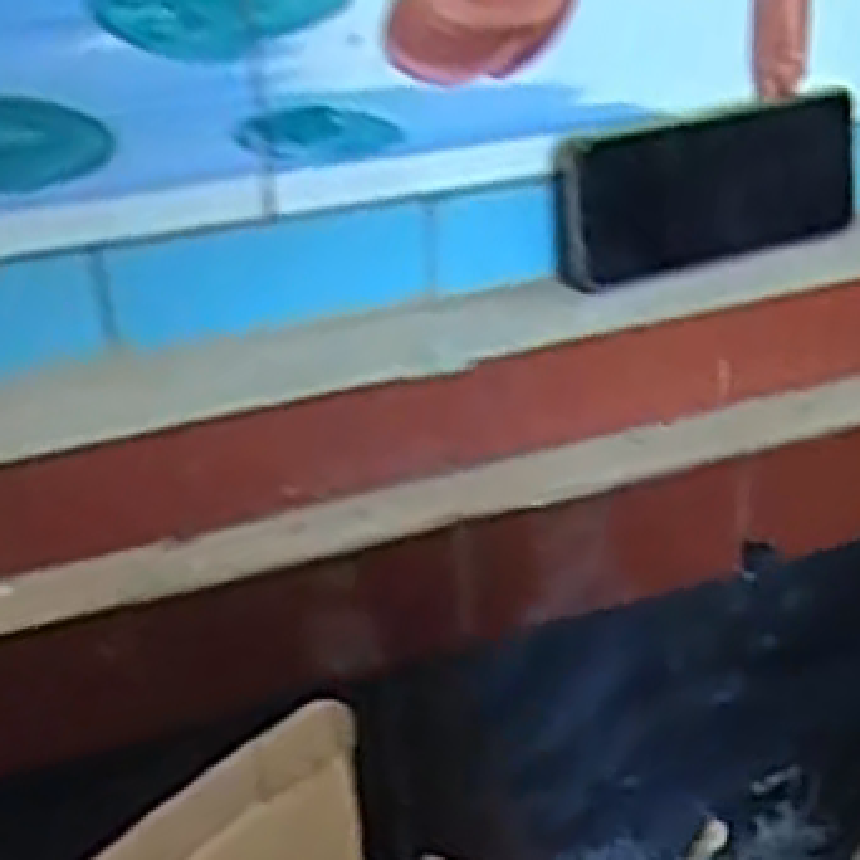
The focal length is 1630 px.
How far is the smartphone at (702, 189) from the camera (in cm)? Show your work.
Edges: (556, 220), (854, 163)
Physical size across the line of sight ≈ 15.4 cm
Apparent size = √((854 - 556)² + (220 - 163)²) = 303 px
Distance from the camera = focal length × physical size / apparent size = 1630 × 15.4 / 303 = 82.8 cm
